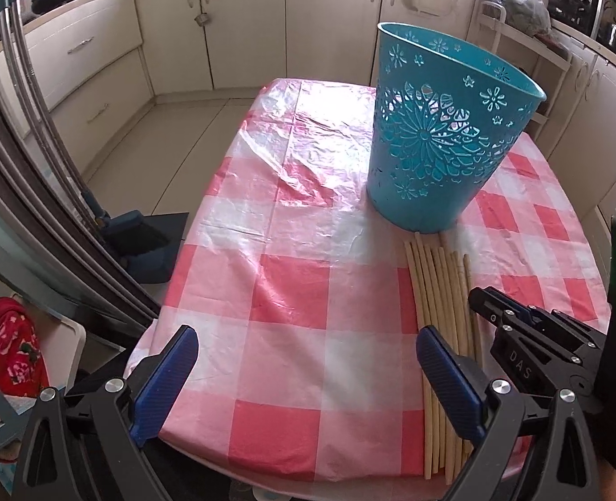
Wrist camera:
Query: What's the depth of the teal cut-out bin at pixel <437, 153> in this frame? Round it.
Result: about 16 cm
Query: Work out how much farther pixel <193, 169> lies from the camera than pixel <167, 261> does. Round it.
Result: about 26 cm
Query: Range to the red-and-white checked tablecloth at pixel <290, 283>? Round it.
Result: about 20 cm
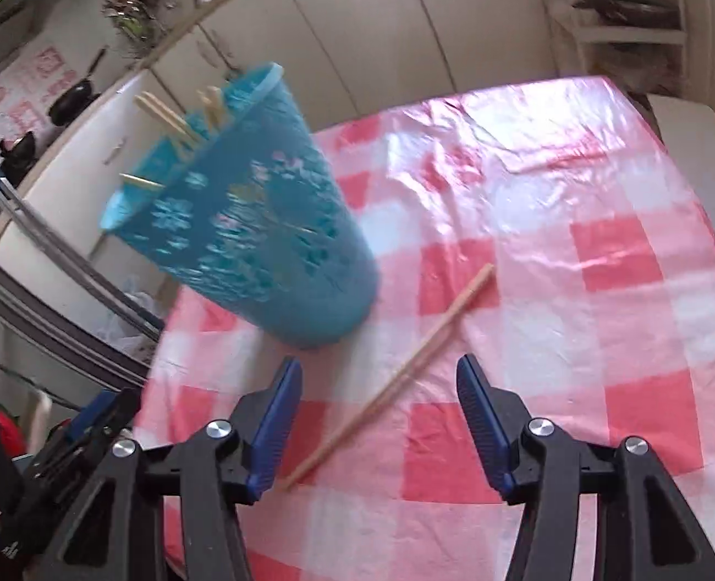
Query: What's the depth of the chopstick at pixel <406, 367> in this frame? Round it.
Result: about 20 cm
Query: Work out how much farther pixel <147, 440> lies from the camera than pixel <589, 318> does. Round it.
Result: about 10 cm
Query: Range to the blue basket at pixel <263, 235>? Round it.
Result: about 15 cm
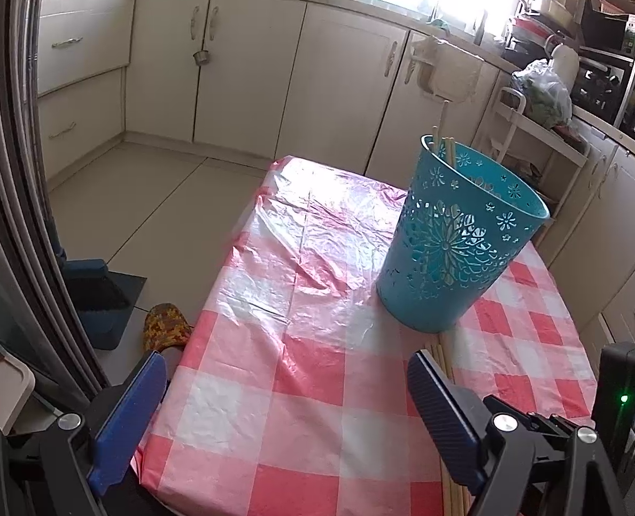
Query: What's the depth of the red-and-white checked table at pixel <298, 398> in this frame? Round it.
Result: about 22 cm
Query: Work out how much farther pixel <150, 60> lies from the camera than the teal cut-out bucket at pixel <458, 243> does. Round it.
Result: about 80 cm
Query: Range to the slipper at pixel <167, 326>? Round it.
Result: about 62 cm
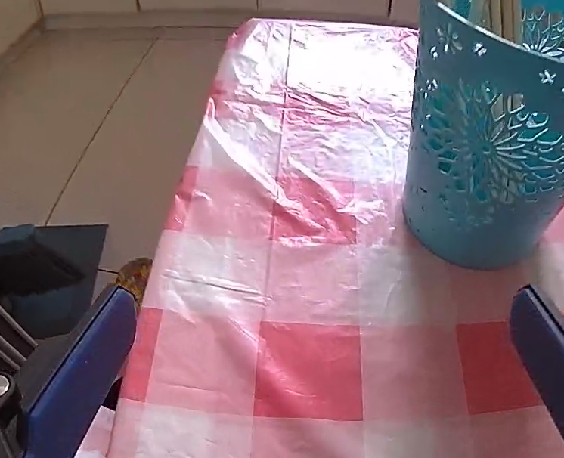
Query: What's the depth of pixel <317, 378> in this frame? Round it.
Result: about 24 cm
Query: Work out how much farther pixel <308, 54> lies from the camera than pixel <499, 61> does. Round it.
Result: about 26 cm
Query: Range to pixel <41, 321>? Round it.
Result: about 65 cm
